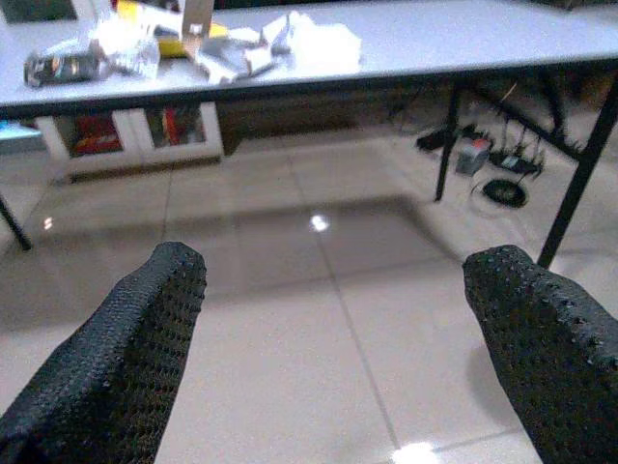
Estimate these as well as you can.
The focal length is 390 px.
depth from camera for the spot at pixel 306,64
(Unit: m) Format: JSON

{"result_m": 0.579}

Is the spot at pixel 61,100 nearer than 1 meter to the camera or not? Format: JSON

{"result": true}

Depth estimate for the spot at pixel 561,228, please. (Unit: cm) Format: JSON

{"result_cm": 88.8}

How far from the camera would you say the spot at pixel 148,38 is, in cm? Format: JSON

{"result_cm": 62.1}

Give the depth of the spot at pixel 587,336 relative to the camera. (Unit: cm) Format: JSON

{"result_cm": 6.3}

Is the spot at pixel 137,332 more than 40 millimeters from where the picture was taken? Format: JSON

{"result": true}

